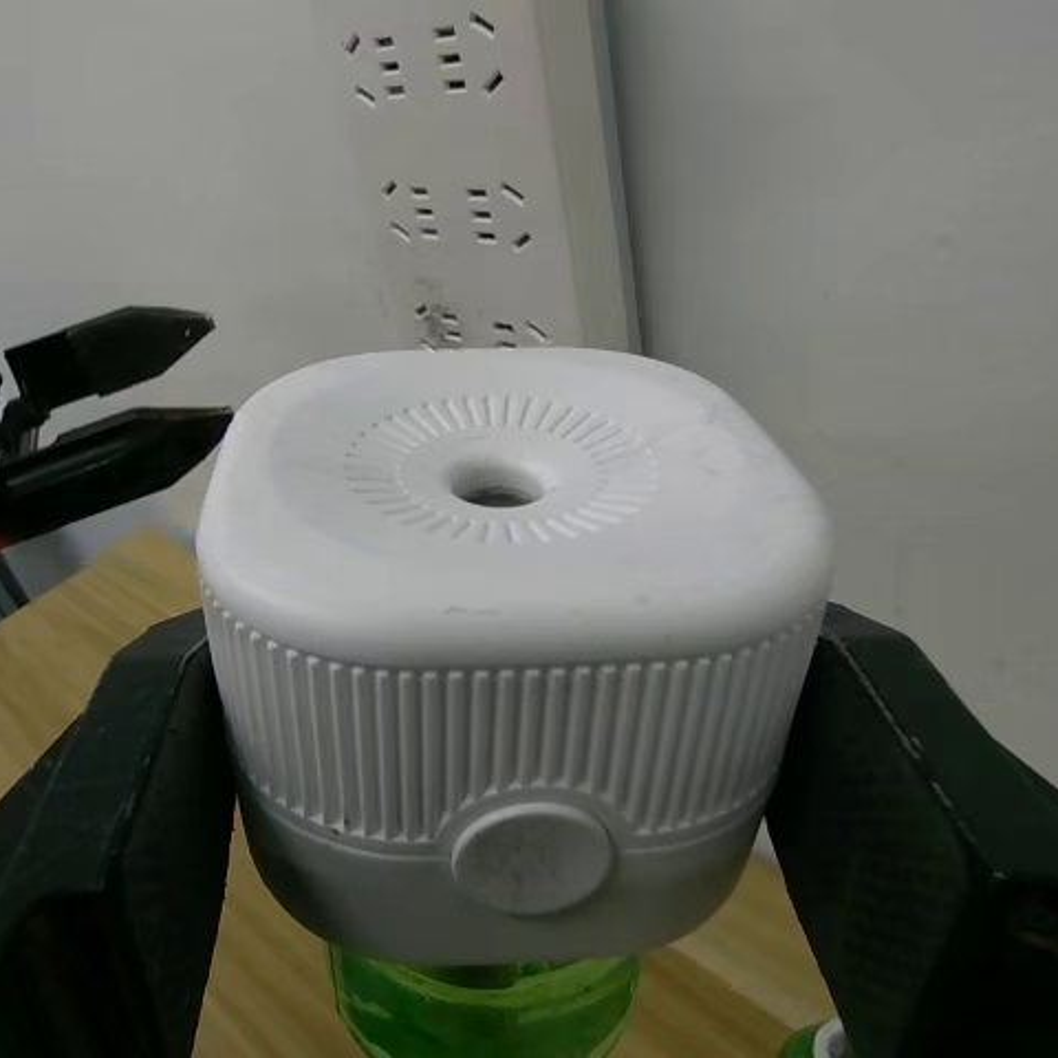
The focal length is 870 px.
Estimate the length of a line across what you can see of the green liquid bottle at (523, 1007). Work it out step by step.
True span ≈ 3.4 cm
Edge pixels: (336, 1000), (628, 1012)
Span in the image = √((628 − 336)² + (1012 − 1000)²) = 292 px
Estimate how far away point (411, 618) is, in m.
0.062
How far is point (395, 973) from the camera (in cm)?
8.7
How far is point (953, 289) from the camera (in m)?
0.211
